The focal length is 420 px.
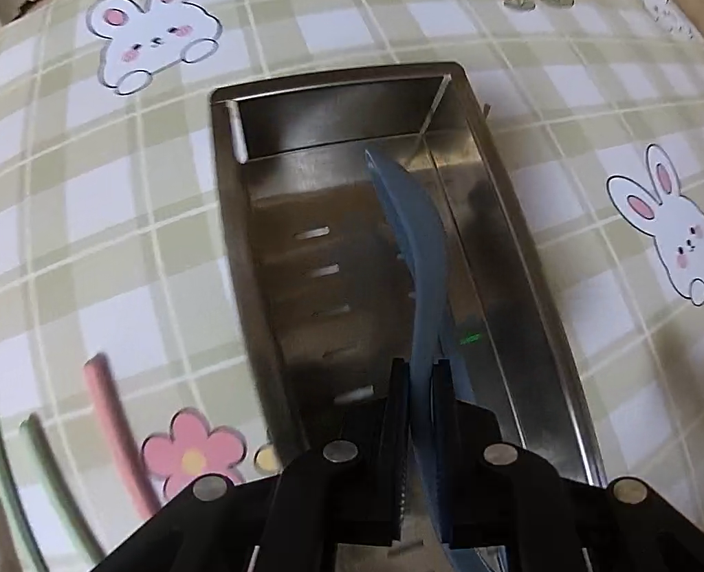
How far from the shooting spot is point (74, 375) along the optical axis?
0.14 meters

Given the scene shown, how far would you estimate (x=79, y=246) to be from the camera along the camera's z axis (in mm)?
155

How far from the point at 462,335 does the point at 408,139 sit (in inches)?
3.46

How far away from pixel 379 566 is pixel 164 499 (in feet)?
0.28

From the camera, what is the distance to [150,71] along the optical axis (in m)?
0.18

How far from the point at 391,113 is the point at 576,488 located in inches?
5.81

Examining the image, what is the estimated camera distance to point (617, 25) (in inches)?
9.27

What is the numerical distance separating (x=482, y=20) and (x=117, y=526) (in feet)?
1.05

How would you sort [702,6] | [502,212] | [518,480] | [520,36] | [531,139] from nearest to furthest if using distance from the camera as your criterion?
[518,480]
[502,212]
[531,139]
[520,36]
[702,6]

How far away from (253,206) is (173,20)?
0.13m

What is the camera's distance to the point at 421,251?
131 millimetres

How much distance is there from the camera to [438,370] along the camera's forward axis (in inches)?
4.58

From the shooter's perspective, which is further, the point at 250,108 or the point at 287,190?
the point at 287,190

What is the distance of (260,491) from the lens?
2.98 inches

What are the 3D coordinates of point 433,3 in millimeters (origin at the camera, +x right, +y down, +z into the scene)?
(43, -170, 210)

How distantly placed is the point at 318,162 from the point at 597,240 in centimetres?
13.7

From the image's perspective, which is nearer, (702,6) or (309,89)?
(309,89)

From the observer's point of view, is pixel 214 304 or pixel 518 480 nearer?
pixel 518 480

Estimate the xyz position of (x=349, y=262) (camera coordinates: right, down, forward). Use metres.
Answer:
(-0.001, -0.009, 0.165)

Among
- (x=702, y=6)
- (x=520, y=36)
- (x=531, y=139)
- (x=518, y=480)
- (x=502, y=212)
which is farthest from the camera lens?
(x=702, y=6)

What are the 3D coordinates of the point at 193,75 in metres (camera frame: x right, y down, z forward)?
(-0.082, -0.101, 0.180)

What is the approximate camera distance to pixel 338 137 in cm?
16.9

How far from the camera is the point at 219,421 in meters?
0.15
